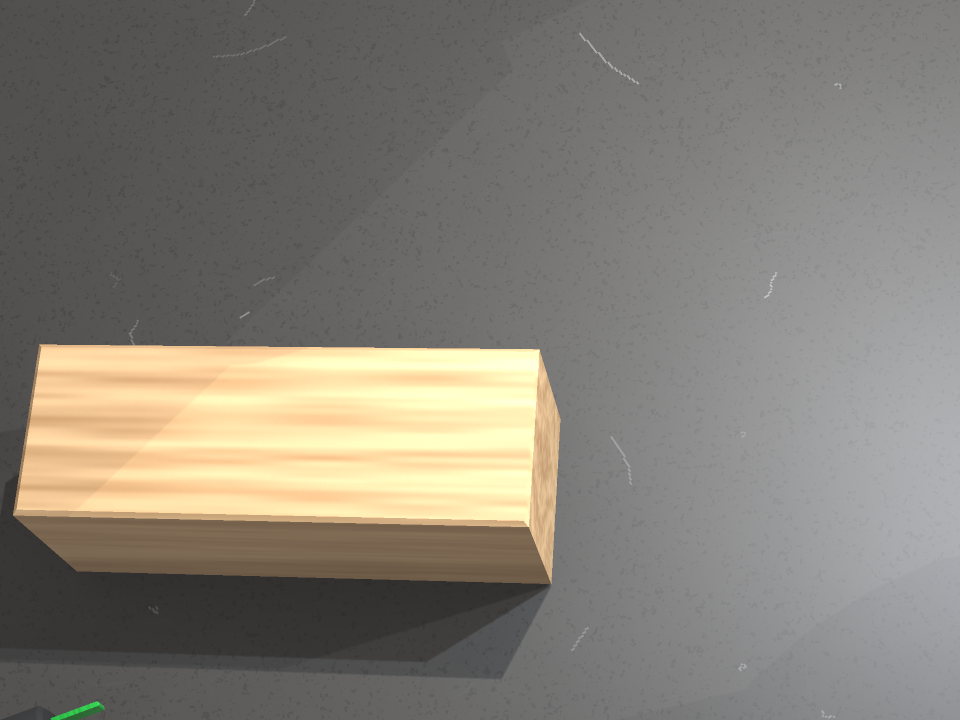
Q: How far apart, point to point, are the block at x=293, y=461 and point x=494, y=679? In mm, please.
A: 97 millimetres
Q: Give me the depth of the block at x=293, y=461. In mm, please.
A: 615 millimetres
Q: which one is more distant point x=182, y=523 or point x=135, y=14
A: point x=135, y=14
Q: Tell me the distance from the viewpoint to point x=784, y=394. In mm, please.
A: 669 millimetres
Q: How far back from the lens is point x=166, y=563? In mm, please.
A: 662 millimetres
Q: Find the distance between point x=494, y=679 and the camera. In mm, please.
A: 647 millimetres
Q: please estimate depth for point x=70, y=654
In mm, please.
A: 670 millimetres
